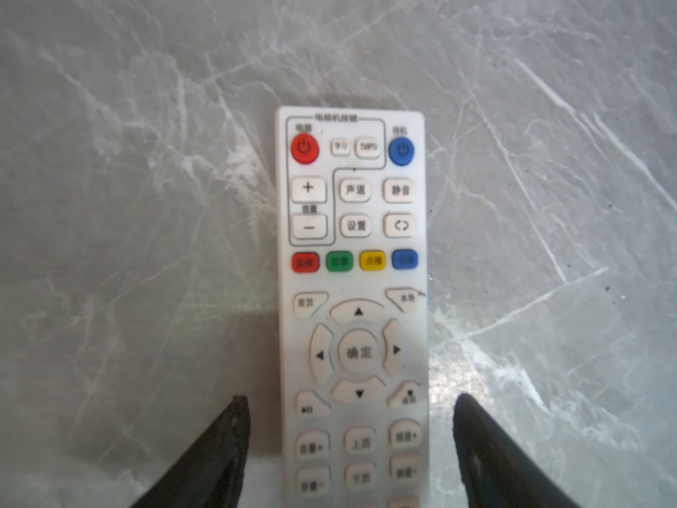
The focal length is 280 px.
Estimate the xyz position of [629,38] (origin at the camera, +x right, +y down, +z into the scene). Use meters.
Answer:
(0.123, -0.085, 0.112)

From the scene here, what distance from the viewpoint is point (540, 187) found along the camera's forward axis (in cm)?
11.2

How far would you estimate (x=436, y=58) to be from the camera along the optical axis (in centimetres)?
10.6

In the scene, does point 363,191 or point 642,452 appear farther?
point 642,452

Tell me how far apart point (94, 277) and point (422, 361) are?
0.113 metres

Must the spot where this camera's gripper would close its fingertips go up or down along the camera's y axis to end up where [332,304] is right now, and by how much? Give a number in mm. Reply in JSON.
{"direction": "up", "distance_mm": 34}

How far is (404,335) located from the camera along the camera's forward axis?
3.66 inches

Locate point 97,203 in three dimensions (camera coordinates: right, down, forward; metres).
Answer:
(-0.080, -0.016, 0.100)

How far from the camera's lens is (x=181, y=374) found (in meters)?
0.106

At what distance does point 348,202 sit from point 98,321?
0.093 m

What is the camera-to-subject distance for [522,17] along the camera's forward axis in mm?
107

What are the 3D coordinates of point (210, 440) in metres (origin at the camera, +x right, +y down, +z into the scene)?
(-0.033, 0.045, 0.077)

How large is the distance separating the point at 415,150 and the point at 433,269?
44 millimetres

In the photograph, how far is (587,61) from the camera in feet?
0.363

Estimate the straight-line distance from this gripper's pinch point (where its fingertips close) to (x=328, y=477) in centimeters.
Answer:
1.8

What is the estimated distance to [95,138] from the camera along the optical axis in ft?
0.323

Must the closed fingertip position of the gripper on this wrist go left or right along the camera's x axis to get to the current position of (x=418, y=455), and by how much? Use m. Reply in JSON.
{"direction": "right", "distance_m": 0.022}

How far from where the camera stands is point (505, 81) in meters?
0.108

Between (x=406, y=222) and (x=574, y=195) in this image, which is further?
(x=574, y=195)

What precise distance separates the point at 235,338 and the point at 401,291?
0.203 ft

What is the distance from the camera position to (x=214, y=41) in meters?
0.099

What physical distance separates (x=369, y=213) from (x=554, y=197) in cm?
8.3

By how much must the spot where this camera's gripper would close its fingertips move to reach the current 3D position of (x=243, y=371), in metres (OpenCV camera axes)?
(-0.039, -0.009, 0.013)

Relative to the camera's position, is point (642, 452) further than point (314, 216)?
Yes

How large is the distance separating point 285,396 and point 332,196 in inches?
2.38
